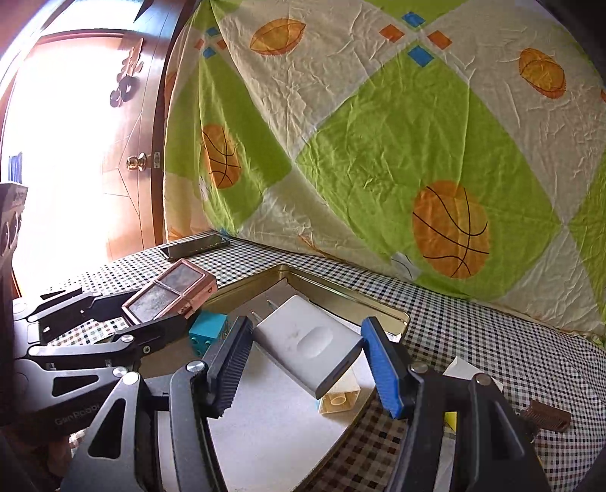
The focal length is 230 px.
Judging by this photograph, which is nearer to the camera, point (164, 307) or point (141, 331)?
point (141, 331)

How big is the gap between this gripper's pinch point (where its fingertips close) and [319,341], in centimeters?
2.5

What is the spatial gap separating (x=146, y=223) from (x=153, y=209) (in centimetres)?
8.6

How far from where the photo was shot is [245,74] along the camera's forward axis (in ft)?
1.25

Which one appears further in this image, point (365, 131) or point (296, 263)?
point (296, 263)

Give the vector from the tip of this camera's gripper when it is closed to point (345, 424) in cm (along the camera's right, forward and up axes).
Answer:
(3.3, 2.9, -10.1)

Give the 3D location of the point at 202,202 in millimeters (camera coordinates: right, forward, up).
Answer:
(-283, 579, 159)

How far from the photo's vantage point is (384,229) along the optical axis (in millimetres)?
388

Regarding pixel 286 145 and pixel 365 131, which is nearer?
pixel 365 131

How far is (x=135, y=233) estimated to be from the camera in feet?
2.38

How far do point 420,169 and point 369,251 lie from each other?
18.2cm

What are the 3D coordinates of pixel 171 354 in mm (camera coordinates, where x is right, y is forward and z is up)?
(-140, 199, -98)

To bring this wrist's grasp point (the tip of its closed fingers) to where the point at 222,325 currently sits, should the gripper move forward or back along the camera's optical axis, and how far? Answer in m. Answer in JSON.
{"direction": "forward", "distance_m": 0.089}

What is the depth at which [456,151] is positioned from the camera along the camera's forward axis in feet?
0.92

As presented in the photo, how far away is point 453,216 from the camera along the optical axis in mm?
318

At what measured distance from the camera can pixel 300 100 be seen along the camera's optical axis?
36.1 centimetres

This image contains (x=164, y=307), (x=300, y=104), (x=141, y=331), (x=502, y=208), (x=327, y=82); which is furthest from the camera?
(x=300, y=104)

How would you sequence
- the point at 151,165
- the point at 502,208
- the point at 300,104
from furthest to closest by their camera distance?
the point at 151,165
the point at 300,104
the point at 502,208

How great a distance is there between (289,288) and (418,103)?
1.193 ft

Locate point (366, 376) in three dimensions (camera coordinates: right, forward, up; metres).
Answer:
(0.062, 0.211, -0.118)

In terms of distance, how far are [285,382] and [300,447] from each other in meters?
0.07

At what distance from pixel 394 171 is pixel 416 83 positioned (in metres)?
0.17

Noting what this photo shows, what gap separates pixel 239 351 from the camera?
0.09 meters

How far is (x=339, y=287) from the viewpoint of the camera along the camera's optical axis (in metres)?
0.30

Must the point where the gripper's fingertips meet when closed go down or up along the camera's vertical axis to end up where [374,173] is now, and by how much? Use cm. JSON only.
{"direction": "up", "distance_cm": 18.1}

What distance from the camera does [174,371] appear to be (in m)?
0.18

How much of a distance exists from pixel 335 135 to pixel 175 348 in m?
0.40
